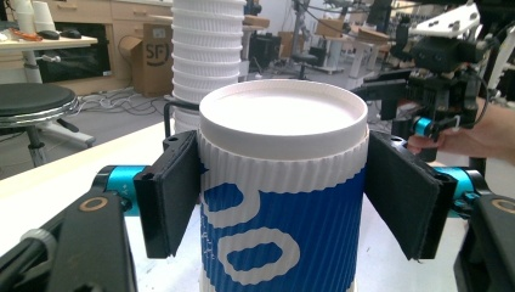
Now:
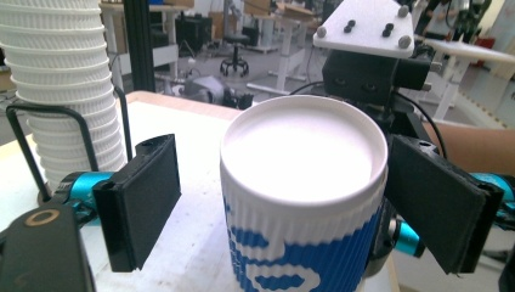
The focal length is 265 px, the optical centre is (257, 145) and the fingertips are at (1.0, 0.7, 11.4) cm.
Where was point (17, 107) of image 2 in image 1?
[172, 104]
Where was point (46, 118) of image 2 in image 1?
[191, 114]
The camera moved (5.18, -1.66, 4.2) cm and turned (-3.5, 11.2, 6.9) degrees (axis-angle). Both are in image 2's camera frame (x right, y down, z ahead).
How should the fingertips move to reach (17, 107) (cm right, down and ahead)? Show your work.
In image 1: (172, 104)
Lens distortion: small
Corrected for the turn = (172, 104) rotated by (3.5, -11.2, -6.9) degrees = (103, 98)
Parallax in x = 103 − 17 = 86 px
Pixels from centre = 103 − 257 = -154 px
Depth = (focal length × move right − pixels from centre × move ahead) ÷ parallax = (265 × 5.18 − (-154) × 4.2) ÷ 86 = (1372.7 − (-646.8)) ÷ 86 = 2019.5 ÷ 86 = 23.5 cm
Right of the camera ≈ -21.6 cm
Down from the camera ≈ -3.4 cm
Offset = (right, down, depth) − fingertips = (-21.6, -3.4, 23.5) − (1.0, 0.7, 11.4) = (-22.6, -4.1, 12.1) cm
Between the fingers? no
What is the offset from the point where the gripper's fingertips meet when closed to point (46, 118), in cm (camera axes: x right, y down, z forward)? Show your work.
In image 1: (191, 114)
Lens distortion: small
Corrected for the turn = (191, 114) rotated by (3.5, -11.2, -6.9) degrees = (127, 107)
Parallax in x = 127 − 46 = 81 px
Pixels from centre = 127 − 257 = -130 px
Depth = (focal length × move right − pixels from centre × move ahead) ÷ parallax = (265 × 5.18 − (-130) × 4.2) ÷ 81 = (1372.7 − (-546)) ÷ 81 = 1918.7 ÷ 81 = 23.7 cm
Right of the camera ≈ -19.1 cm
Down from the camera ≈ -2.5 cm
Offset = (right, down, depth) − fingertips = (-19.1, -2.5, 23.7) − (1.0, 0.7, 11.4) = (-20.1, -3.2, 12.3) cm
Between the fingers? no
